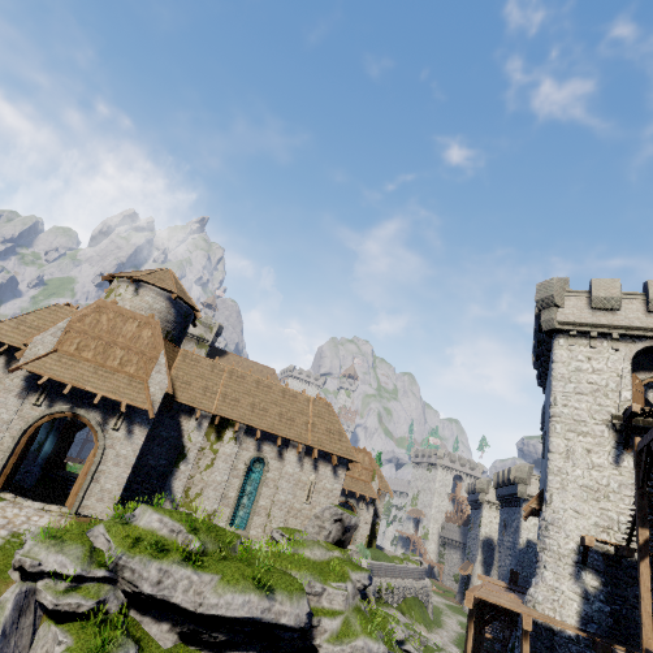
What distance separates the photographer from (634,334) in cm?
2263

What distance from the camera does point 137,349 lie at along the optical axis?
67.5 ft

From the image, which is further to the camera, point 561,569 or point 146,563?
point 561,569

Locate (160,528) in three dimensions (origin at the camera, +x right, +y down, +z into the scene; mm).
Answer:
(-5851, 7049, 14933)

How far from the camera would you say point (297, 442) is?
2510 centimetres

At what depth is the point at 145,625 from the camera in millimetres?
13596

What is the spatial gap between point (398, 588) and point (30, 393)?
109ft

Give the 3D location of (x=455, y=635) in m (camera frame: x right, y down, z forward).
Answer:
(12.07, 28.96, 41.47)

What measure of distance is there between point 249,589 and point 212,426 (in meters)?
10.7

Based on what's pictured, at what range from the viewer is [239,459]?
2412 cm

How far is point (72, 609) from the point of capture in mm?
12164

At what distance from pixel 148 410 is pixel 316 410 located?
37.0 ft

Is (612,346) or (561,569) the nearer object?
(561,569)

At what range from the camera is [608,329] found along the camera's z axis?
2322 centimetres

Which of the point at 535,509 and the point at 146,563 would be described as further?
the point at 535,509

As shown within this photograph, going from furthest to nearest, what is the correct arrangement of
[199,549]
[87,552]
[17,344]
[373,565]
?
[373,565]
[17,344]
[199,549]
[87,552]

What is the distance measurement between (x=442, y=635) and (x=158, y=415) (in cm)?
3472

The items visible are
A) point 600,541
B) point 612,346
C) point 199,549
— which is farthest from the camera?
point 612,346

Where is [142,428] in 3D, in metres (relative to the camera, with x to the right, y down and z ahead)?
(-8.77, 4.79, 19.86)

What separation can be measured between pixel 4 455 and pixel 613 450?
2774 cm

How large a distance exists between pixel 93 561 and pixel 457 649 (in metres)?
35.0

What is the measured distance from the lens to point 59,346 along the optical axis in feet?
63.6

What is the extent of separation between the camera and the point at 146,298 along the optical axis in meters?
24.5
